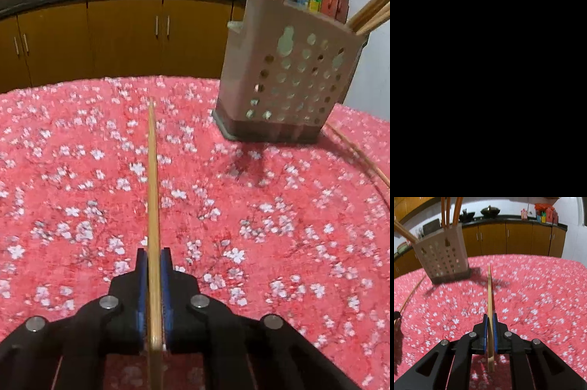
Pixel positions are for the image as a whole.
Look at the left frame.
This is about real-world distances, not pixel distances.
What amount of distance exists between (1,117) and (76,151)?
14.5 centimetres

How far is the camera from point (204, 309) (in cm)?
7.6

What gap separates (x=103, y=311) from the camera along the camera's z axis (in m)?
0.068

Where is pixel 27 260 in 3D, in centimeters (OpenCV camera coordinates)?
(-10.4, 4.2, 11.9)

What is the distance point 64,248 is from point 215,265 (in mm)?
95

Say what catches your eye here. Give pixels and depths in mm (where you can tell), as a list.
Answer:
- chopstick (153, 185)
- perforated utensil holder (286, 73): 177 mm

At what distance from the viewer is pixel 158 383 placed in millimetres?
78

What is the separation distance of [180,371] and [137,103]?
0.825 feet

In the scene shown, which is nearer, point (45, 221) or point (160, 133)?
point (45, 221)

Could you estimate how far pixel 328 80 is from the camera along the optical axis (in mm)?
189

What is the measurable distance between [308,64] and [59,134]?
9.55 inches

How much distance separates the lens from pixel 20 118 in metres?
0.211

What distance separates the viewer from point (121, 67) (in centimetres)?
112.1

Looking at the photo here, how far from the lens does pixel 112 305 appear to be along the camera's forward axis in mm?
71

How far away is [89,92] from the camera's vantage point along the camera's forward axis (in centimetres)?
25.7

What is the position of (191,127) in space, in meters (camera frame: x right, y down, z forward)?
(-0.002, -0.067, 0.231)

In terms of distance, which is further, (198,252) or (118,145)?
(118,145)

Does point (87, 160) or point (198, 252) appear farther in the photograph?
point (87, 160)
